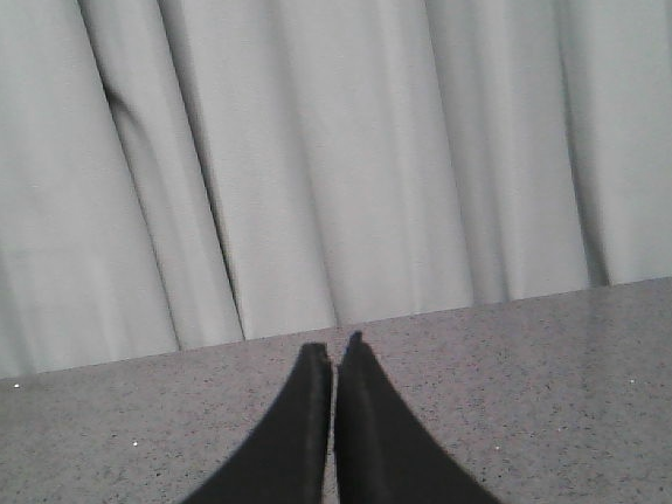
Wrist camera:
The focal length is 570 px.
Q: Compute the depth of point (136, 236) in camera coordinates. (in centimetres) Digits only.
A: 61.9
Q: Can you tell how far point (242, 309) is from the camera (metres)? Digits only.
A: 0.644
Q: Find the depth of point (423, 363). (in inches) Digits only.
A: 21.5
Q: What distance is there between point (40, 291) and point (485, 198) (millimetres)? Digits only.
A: 501
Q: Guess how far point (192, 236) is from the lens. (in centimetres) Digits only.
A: 61.5
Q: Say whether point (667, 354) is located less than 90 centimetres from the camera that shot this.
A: Yes
